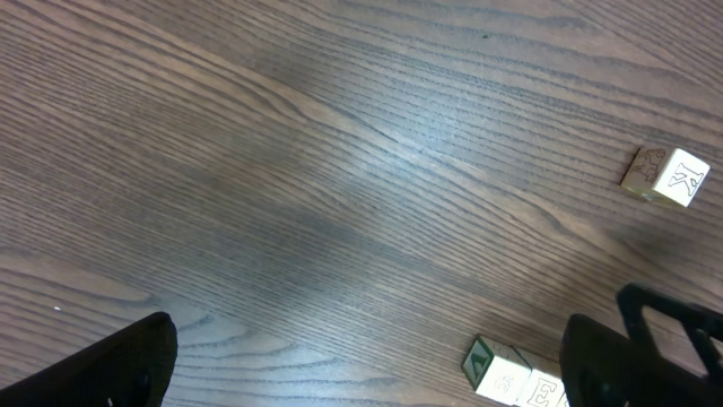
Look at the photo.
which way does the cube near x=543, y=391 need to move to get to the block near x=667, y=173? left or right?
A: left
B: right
B
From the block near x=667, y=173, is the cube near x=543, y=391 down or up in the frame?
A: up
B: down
B
